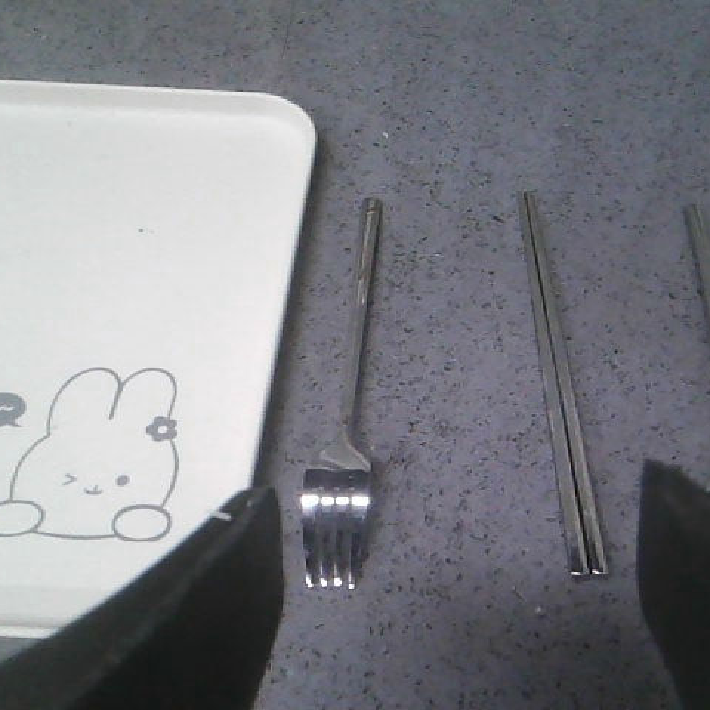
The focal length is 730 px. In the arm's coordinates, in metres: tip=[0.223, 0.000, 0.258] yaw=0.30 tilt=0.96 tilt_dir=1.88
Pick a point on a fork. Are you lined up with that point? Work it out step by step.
Fork: at (346, 400)
Going straight down, the gripper lands at: (476, 694)
Error right in the picture ≈ -0.049 m
Error up in the picture ≈ 0.107 m
Picture right, in the arm's axes = (cos(yaw), sin(yaw)) = (cos(0.30), sin(0.30)) = (0.955, 0.296)
Picture up, in the arm's axes = (-sin(yaw), cos(yaw)) = (-0.296, 0.955)
Move = error right · picture right + error up · picture up = -0.049 · (0.955, 0.296) + 0.107 · (-0.296, 0.955) = (-0.078, 0.088) m
New position = tip + move = (0.223, 0.000) + (-0.078, 0.088) = (0.145, 0.088) m
Length of the move = √((-0.078)² + 0.088²) = 0.118 m
Lined up (within 0.02 m)? 0.118 ≥ 0.02, so no
